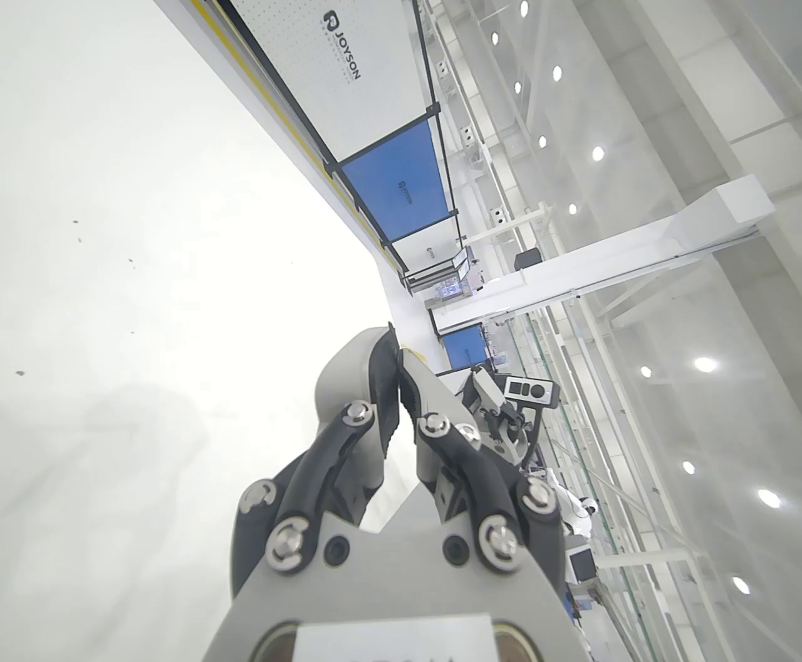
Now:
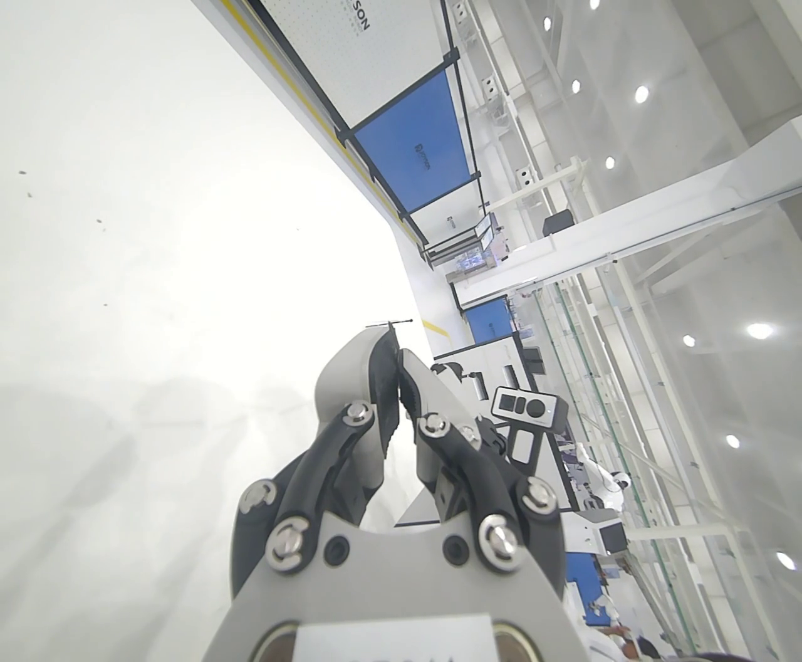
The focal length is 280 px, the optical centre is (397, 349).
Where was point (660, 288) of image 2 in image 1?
[619, 322]
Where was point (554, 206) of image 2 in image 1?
[525, 244]
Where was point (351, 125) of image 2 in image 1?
[338, 159]
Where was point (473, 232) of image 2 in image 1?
[451, 263]
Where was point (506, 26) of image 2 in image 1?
[483, 84]
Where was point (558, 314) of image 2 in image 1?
[529, 342]
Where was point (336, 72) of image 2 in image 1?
[327, 112]
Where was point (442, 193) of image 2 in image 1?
[422, 226]
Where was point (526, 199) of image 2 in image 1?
[499, 235]
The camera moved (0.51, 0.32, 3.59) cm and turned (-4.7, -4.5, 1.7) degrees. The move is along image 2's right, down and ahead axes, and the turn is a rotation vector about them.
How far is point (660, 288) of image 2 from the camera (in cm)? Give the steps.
Same point in image 1: (619, 322)
Lens distortion: small
With the camera's turn undone = (619, 322) rotated by (4.7, 4.5, -1.7) degrees = (659, 288)
Shift in x = 659 - 660 = -1 px, too small to triangulate
Depth: about 397.3 cm
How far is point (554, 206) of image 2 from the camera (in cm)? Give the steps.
Same point in image 1: (525, 244)
Lens distortion: small
With the camera's turn undone = (525, 244) rotated by (4.7, 4.5, -1.7) degrees = (554, 207)
Shift in y = 207 - 206 = 1 px, too small to triangulate
Depth: about 475.1 cm
